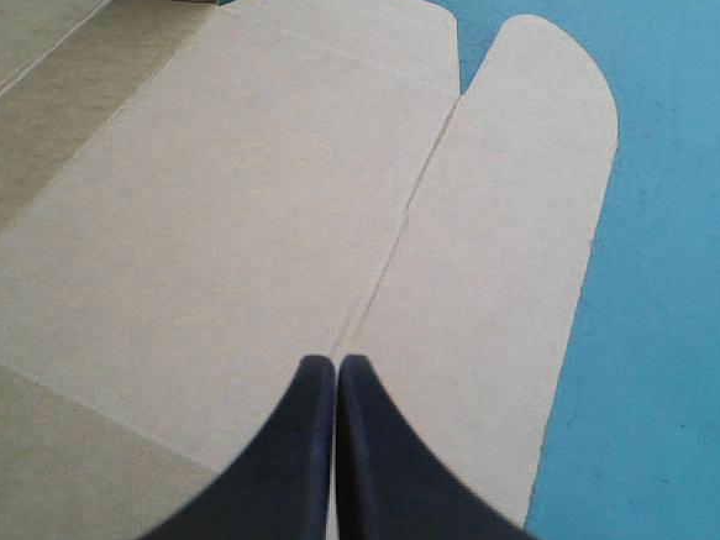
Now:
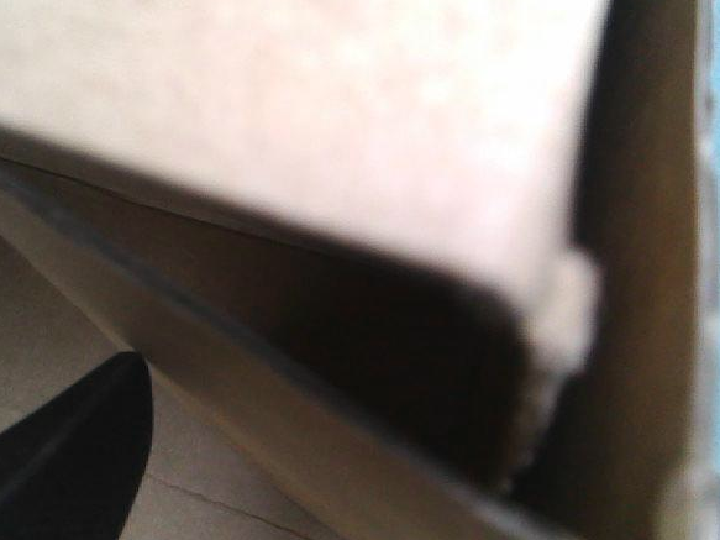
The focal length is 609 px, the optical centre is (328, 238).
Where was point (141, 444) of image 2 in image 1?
on the gripper
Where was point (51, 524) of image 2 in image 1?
on the gripper
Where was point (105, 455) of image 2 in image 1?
on the gripper
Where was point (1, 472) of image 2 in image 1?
on the gripper
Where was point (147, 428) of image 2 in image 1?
on the gripper
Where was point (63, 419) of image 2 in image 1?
on the gripper
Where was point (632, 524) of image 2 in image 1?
on the gripper
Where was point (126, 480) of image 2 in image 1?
on the gripper
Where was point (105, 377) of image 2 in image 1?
on the gripper
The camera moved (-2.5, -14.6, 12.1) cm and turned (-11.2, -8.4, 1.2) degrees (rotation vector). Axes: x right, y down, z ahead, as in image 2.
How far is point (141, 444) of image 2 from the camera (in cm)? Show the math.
Match in image 1: it moves with the camera, so can't triangulate
Depth ≈ 11.6 cm
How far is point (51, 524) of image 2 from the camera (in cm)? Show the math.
Match in image 1: it moves with the camera, so can't triangulate
Depth ≈ 8.2 cm
